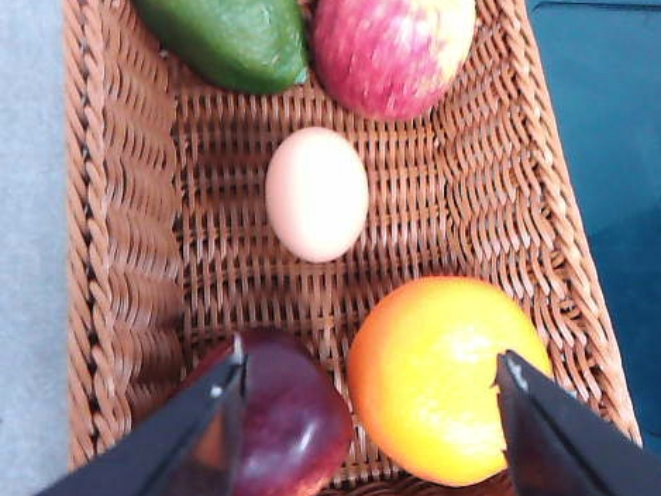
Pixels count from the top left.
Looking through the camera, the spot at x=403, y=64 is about 26 centimeters away.
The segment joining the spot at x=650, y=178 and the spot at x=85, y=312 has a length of 30 centimeters.
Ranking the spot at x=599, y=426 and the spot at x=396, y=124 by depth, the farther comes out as the spot at x=396, y=124.
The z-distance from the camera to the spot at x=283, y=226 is 26 centimeters.
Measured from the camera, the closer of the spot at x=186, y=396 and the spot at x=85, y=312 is the spot at x=186, y=396.
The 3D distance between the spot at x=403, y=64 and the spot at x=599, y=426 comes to 20 centimeters.
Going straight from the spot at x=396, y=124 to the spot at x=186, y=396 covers 23 centimeters.
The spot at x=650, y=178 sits 35 centimeters from the camera.
